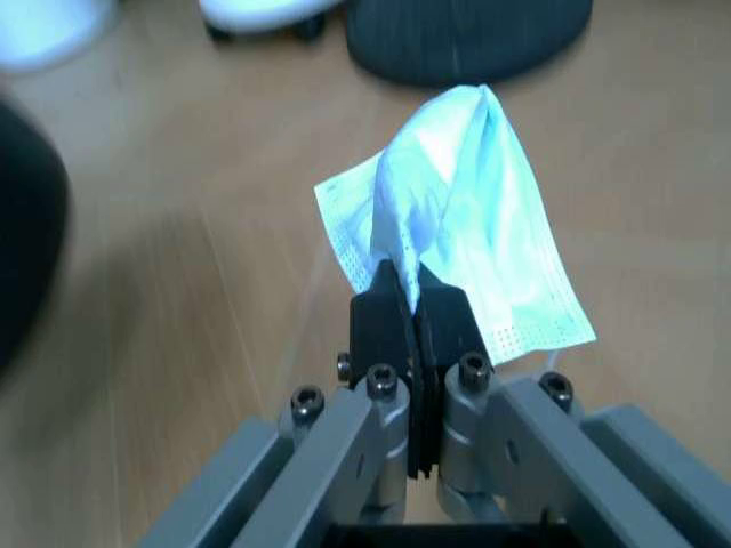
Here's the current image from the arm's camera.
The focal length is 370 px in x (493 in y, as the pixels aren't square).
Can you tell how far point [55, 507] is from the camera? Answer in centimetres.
35.6 centimetres
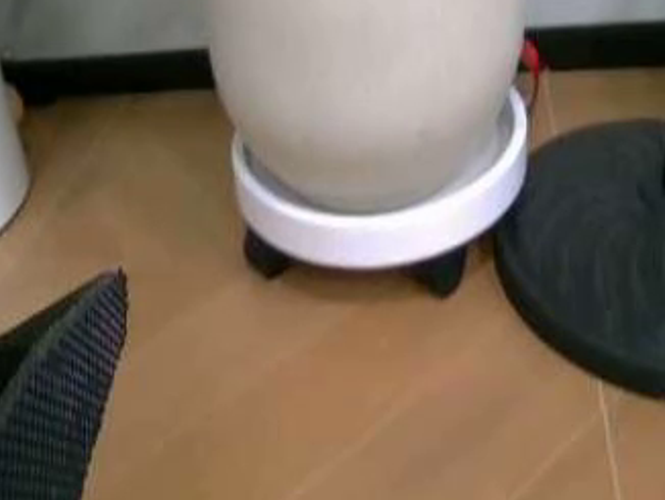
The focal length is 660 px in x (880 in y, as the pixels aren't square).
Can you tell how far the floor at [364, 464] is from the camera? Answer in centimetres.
66.3 centimetres
